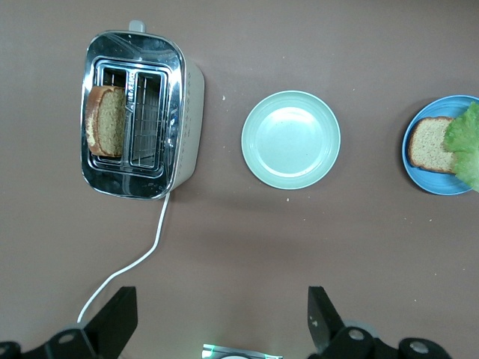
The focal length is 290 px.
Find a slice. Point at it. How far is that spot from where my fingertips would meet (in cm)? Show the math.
Where the fingertips would meet: pixel (223, 292), depth ≈ 16.4 cm
Slice: pixel (105, 104), depth ≈ 40.8 cm
Forward = object depth − fingertip depth = 40.8 − 16.4 = 24.4 cm
Right of the fingertips ≈ -18.2 cm
Down from the fingertips ≈ -17.3 cm
Total distance = √(forward² + right² + down²) = √(24.4² + (-18.2)² + (-17.3)²) = 35.0 cm
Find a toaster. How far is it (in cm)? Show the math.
Position in the image: (162, 81)
Opposite edges: (136, 198), (146, 33)
Size in the image = √((146 − 136)² + (198 − 33)²) = 165 px
True size ≈ 24.4 cm
Distance = focal length × true size / size in the image = 290 × 24.4 / 165 = 42.9 cm
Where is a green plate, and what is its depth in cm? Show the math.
Position in the image: (292, 134)
Opposite edges: (291, 90), (291, 189)
Size in the image = 189 − 90 = 99 px
True size ≈ 19.9 cm
Distance = focal length × true size / size in the image = 290 × 19.9 / 99 = 58.3 cm
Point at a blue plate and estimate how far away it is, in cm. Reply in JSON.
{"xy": [438, 183], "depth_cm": 59.6}
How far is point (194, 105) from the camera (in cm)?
50.7
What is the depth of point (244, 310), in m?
0.686
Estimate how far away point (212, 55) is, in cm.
58.3
